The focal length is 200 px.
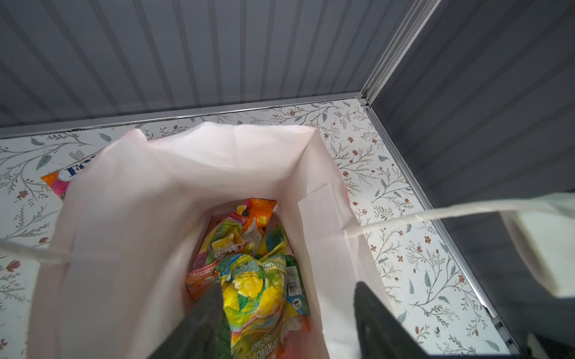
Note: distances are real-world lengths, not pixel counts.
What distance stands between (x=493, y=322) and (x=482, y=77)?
48.2 centimetres

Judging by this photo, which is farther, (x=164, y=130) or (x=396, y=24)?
(x=396, y=24)

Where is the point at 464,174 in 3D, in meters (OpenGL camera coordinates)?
(0.418, 0.010, -0.476)

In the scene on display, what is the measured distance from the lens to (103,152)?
0.443 feet

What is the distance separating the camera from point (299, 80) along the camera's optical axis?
559 millimetres

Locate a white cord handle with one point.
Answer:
(435,214)

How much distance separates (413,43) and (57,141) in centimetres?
82.7

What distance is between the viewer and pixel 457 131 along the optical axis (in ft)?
1.54

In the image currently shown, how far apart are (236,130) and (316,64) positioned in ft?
1.50

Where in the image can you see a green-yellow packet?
[255, 288]

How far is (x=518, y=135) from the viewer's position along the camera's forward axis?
0.38m

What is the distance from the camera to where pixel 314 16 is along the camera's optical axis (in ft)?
1.39

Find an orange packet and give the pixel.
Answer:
(255, 208)

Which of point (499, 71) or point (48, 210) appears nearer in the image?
point (48, 210)

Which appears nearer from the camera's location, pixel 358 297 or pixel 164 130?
pixel 358 297

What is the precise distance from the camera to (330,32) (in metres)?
0.47

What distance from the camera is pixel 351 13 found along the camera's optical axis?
0.45 meters

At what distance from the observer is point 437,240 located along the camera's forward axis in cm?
47.4

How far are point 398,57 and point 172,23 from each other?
554 millimetres

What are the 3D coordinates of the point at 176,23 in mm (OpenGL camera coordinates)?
(-197, 259, -357)
